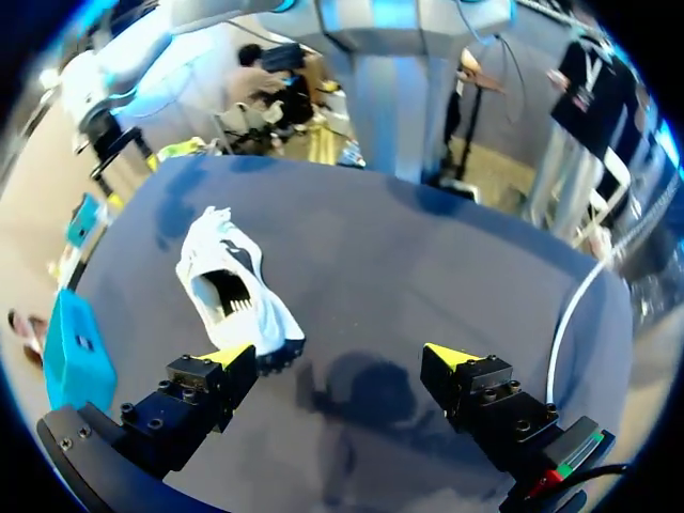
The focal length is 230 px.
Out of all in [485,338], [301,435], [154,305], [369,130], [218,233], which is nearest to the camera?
[301,435]

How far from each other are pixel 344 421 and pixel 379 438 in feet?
0.152

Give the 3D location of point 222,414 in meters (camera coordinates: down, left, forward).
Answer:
(0.055, 0.043, 0.060)

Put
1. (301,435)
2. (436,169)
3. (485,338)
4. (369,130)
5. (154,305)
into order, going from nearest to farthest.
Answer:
(301,435) < (485,338) < (154,305) < (369,130) < (436,169)

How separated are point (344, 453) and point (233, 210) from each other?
45.7cm

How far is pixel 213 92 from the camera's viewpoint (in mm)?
1271

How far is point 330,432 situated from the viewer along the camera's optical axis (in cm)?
20.6

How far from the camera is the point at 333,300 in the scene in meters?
0.294

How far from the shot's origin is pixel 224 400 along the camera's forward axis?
65 mm

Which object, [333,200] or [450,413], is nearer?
[450,413]

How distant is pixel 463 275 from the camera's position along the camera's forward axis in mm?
285

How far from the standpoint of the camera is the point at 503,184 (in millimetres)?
1385

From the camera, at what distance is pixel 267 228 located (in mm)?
377

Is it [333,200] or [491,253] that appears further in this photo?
[333,200]

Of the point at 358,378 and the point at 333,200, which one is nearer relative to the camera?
the point at 358,378

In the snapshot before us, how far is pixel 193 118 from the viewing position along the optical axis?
1.395m

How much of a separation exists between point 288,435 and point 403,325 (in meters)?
0.199

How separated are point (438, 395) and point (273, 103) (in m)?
2.239

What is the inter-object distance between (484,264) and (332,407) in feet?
0.937

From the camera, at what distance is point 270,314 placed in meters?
0.221

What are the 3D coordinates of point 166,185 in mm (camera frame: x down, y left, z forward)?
(-260, 591, 567)

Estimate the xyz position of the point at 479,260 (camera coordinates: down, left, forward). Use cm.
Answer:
(-0.3, -20.8, 29.3)

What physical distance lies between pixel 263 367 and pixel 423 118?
72.4cm
